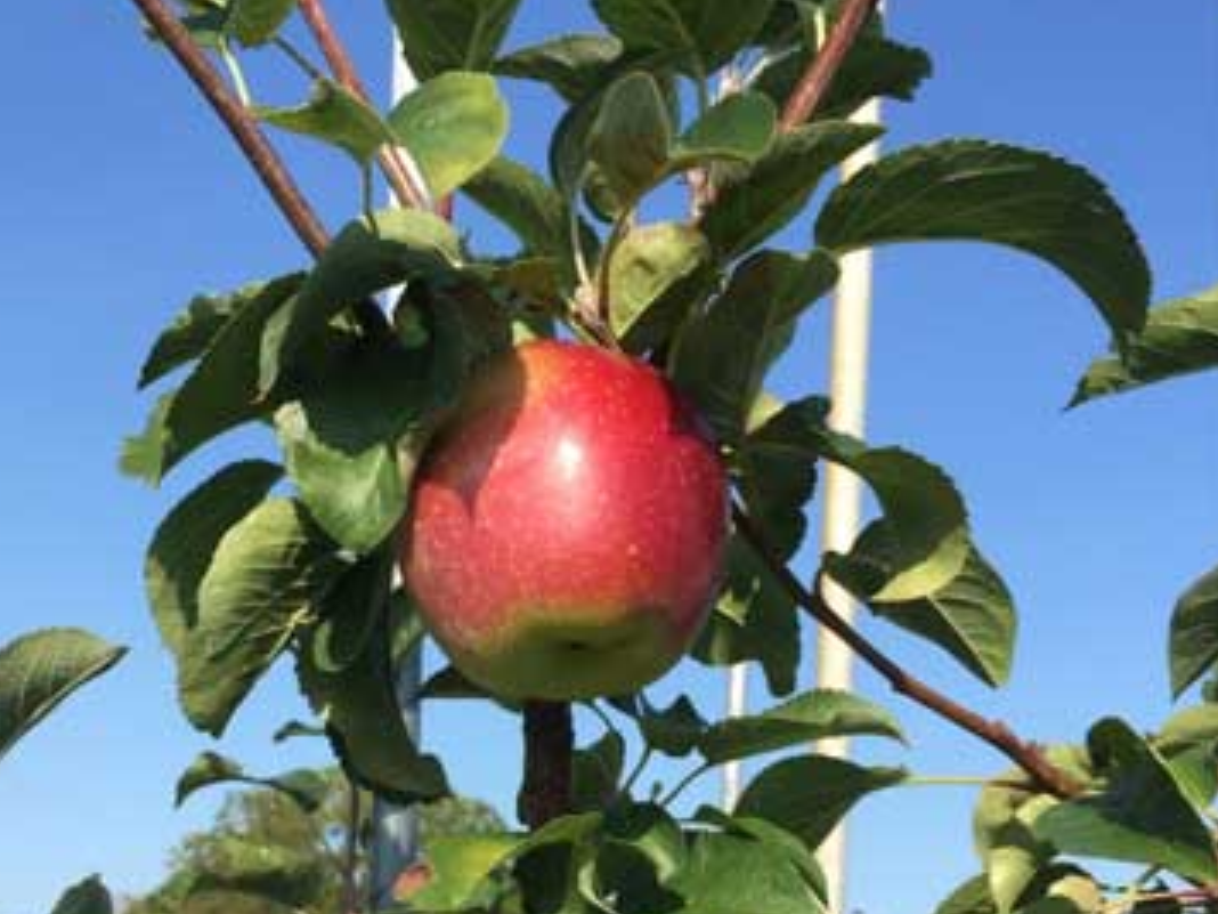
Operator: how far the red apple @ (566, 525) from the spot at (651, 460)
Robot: Roughly 1.0 inches.
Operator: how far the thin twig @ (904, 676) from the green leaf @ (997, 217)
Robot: Roughly 4.7 inches.
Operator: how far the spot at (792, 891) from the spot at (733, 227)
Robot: Roughly 5.9 inches.
